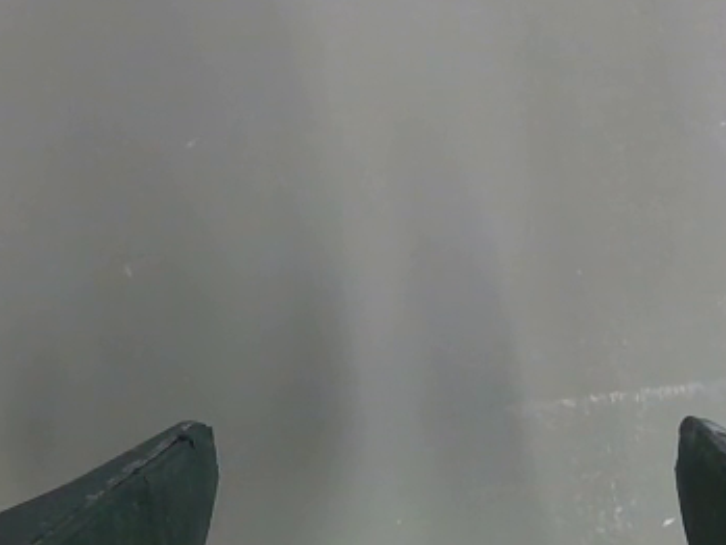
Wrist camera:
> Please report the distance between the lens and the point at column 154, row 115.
I'd say 243 mm.
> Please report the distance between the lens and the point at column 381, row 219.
I'd say 248 mm.
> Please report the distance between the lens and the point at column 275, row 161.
I'd say 246 mm.
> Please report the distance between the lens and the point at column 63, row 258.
I'd say 234 mm.
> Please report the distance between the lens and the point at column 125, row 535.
I'd say 109 mm.
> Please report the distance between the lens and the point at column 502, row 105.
I'd say 258 mm.
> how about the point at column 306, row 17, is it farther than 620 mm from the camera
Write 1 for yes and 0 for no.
0
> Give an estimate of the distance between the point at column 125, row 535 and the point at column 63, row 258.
approx 141 mm
